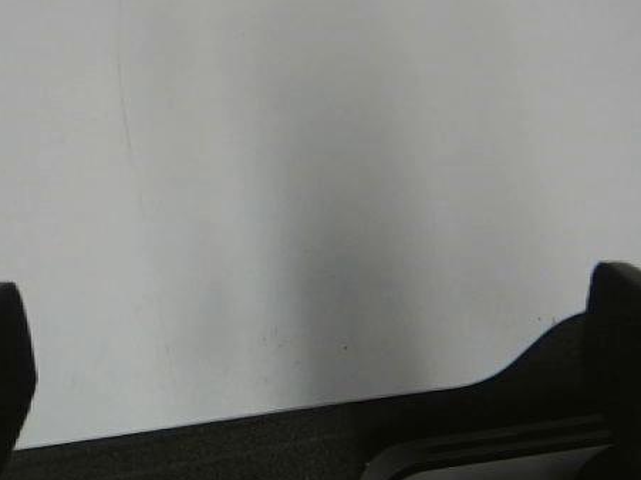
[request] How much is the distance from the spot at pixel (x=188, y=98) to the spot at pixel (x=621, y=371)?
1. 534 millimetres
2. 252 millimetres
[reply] 2.
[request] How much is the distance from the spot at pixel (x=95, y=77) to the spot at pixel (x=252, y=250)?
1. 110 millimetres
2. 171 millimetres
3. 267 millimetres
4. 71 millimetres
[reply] 1.
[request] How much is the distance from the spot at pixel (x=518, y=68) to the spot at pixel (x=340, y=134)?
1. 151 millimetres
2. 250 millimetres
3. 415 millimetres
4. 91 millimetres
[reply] 4.
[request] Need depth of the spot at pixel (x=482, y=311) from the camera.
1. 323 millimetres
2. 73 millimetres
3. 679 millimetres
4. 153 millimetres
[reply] 1.
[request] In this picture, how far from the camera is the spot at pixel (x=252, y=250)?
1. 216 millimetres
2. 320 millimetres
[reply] 2.
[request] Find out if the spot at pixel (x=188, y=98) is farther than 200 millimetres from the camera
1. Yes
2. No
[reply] 1.
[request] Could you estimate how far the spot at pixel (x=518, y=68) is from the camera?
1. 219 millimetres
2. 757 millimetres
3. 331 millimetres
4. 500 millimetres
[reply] 3.
